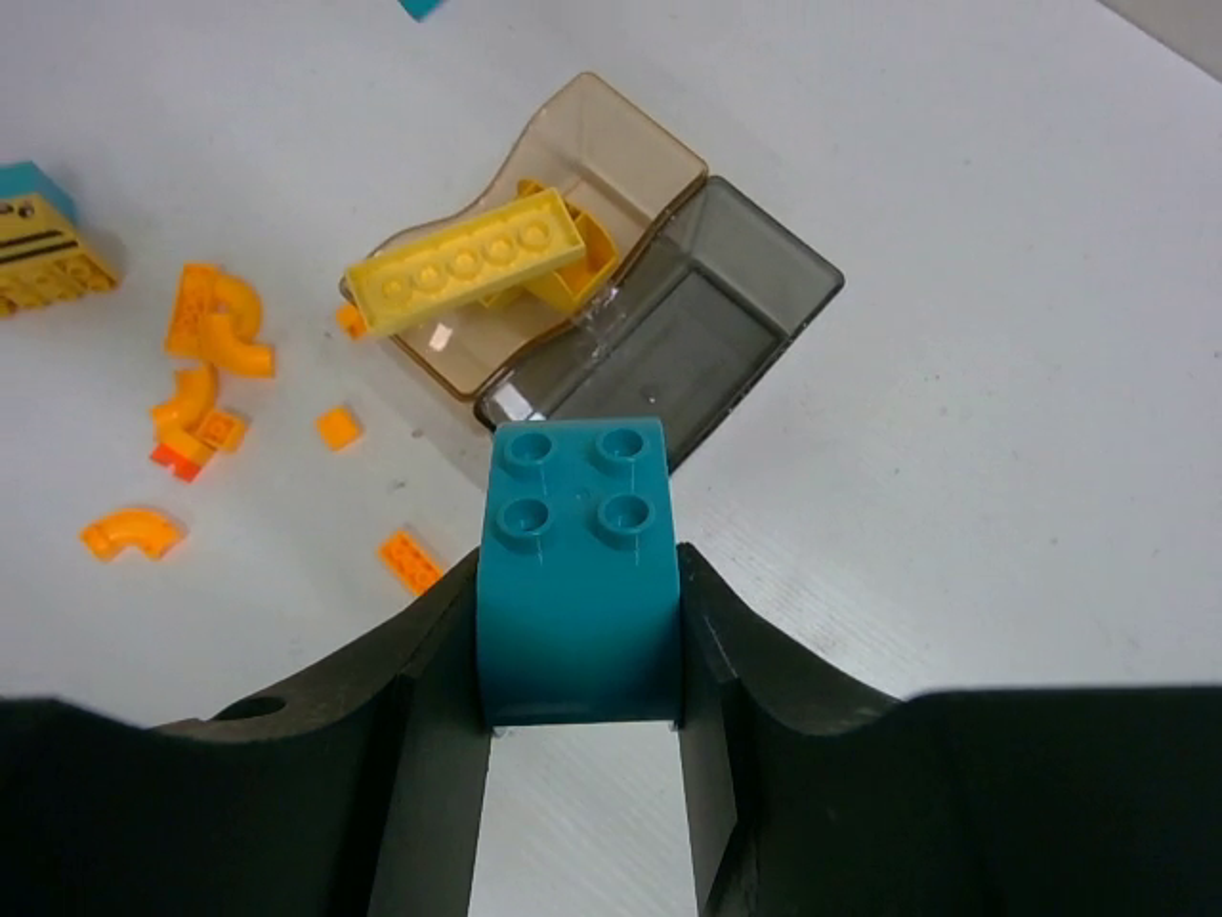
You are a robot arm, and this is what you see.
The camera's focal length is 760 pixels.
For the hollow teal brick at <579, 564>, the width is 32mm.
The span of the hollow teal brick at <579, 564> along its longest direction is 53mm.
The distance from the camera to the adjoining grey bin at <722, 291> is 402mm.
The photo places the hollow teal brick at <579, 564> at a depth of 120mm.
